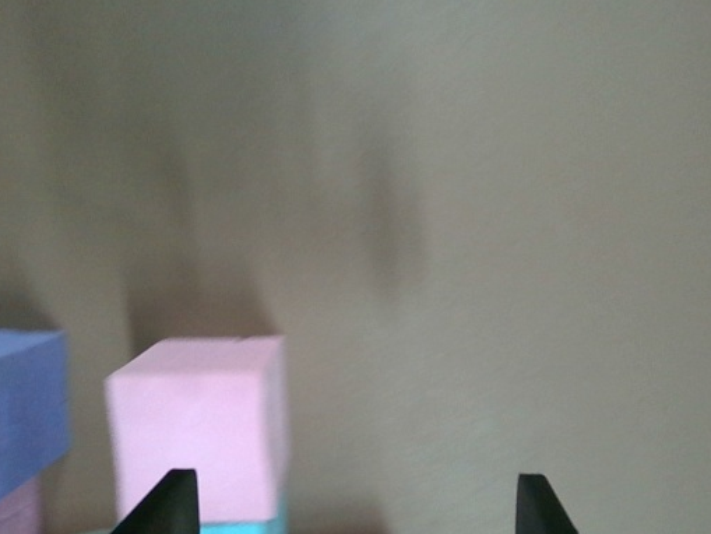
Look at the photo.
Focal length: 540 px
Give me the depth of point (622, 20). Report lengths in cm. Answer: 25.6 cm
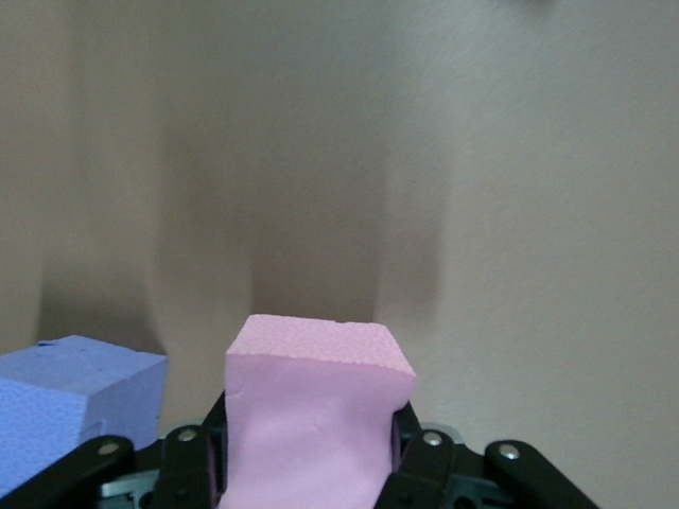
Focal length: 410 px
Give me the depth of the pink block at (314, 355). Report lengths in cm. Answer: 12.6 cm
